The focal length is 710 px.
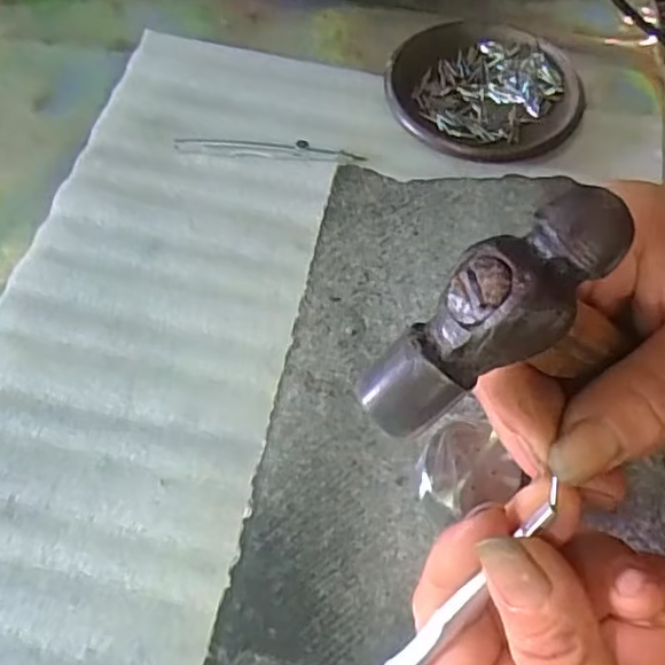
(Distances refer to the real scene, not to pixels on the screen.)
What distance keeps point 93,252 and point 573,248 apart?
300mm

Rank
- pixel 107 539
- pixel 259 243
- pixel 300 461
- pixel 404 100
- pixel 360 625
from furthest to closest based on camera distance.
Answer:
pixel 404 100 → pixel 259 243 → pixel 107 539 → pixel 300 461 → pixel 360 625

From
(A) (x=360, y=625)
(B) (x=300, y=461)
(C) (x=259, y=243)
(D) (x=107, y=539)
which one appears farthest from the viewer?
(C) (x=259, y=243)

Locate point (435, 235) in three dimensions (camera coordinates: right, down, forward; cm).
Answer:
(4.6, -4.3, 31.4)

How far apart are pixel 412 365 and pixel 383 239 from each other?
0.17 meters

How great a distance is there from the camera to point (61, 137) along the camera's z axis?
416mm

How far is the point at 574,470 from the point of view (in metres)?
0.16

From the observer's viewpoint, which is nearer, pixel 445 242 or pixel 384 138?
pixel 445 242

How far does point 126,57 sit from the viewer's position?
0.44m

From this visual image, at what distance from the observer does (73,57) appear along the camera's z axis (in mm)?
449

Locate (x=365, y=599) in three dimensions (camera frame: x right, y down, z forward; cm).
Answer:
(1.1, 8.9, 24.2)

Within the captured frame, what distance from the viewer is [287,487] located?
25.9 cm

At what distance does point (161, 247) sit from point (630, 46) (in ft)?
1.10

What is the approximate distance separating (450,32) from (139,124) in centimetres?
20.0

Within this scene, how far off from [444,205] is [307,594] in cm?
17.6

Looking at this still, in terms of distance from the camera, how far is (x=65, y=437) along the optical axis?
32.7 centimetres

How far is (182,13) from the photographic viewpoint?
46.6 cm

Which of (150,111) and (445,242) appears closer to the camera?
(445,242)

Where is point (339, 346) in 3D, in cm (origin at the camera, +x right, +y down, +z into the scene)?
(0.3, 0.6, 28.6)

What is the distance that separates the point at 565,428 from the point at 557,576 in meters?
0.03

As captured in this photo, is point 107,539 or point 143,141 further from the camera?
point 143,141

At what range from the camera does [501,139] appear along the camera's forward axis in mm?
405

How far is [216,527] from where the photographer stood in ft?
1.01
